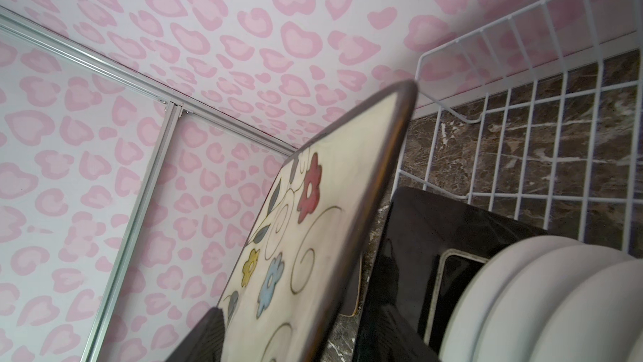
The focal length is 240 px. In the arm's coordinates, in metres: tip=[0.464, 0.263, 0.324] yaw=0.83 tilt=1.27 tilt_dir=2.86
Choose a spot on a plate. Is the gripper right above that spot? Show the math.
Plate: pixel (499, 270)
Going straight down, the gripper lands at: (460, 331)
Error right in the image ≈ 0.028 m
Error up in the image ≈ 0.034 m
Image right, in the arm's axes = (cos(yaw), sin(yaw)) = (cos(0.83), sin(0.83)) = (0.675, 0.738)
Image up, in the arm's axes = (-sin(yaw), cos(yaw)) = (-0.738, 0.675)
Move = error right × image right + error up × image up = 0.028 × (0.675, 0.738) + 0.034 × (-0.738, 0.675) = (-0.006, 0.044) m
New position = tip + move = (0.464, 0.263) + (-0.006, 0.044) = (0.458, 0.307) m
Length of the move = √((-0.006)² + 0.044²) = 0.044 m
Lined up (within 0.02 m)? 0.044 ≥ 0.02, so no
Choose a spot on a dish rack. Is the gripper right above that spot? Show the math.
Dish rack: pixel (494, 70)
Going straight down, the gripper lands at: (460, 331)
Error right in the image ≈ 0.078 m
Error up in the image ≈ 0.315 m
Image right, in the arm's axes = (cos(yaw), sin(yaw)) = (cos(0.83), sin(0.83)) = (0.675, 0.738)
Image up, in the arm's axes = (-sin(yaw), cos(yaw)) = (-0.738, 0.675)
Move = error right × image right + error up × image up = 0.078 × (0.675, 0.738) + 0.315 × (-0.738, 0.675) = (-0.180, 0.270) m
New position = tip + move = (0.464, 0.263) + (-0.180, 0.270) = (0.284, 0.533) m
Length of the move = √((-0.180)² + 0.270²) = 0.324 m
Lined up (within 0.02 m)? 0.324 ≥ 0.02, so no
